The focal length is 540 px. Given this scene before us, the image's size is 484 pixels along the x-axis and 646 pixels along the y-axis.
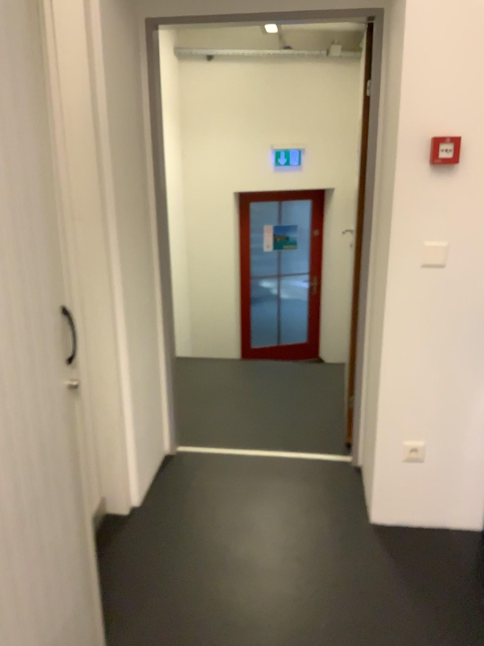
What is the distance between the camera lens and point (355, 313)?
2602 millimetres

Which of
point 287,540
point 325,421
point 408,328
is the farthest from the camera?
point 325,421

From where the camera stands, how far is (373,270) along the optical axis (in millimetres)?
2311

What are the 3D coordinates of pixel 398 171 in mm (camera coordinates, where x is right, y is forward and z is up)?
(545, 1869, 500)

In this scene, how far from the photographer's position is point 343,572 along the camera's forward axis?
6.61 ft

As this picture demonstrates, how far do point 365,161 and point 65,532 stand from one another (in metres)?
1.81

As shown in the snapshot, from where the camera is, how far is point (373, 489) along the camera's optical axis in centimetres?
226

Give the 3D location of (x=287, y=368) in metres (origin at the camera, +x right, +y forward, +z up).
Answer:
(0.34, 3.91, -0.38)

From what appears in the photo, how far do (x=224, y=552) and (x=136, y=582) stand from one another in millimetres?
353

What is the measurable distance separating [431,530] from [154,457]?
51.8 inches

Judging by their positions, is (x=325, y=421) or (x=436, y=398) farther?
(x=325, y=421)

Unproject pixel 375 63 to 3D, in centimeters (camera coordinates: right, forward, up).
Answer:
(54, 218, 102)

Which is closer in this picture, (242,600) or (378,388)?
(242,600)

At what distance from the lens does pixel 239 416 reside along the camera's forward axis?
10.5 ft

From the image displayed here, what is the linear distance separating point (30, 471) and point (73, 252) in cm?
100

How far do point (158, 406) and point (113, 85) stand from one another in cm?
147

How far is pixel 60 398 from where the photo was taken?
131 cm

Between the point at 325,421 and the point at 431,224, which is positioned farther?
the point at 325,421

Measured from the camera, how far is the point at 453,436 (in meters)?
2.13

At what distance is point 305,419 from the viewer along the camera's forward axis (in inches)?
124

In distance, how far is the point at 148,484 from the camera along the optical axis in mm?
2535

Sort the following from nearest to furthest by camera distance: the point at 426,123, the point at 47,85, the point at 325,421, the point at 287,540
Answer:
the point at 47,85
the point at 426,123
the point at 287,540
the point at 325,421

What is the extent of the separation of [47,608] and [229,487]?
4.31ft
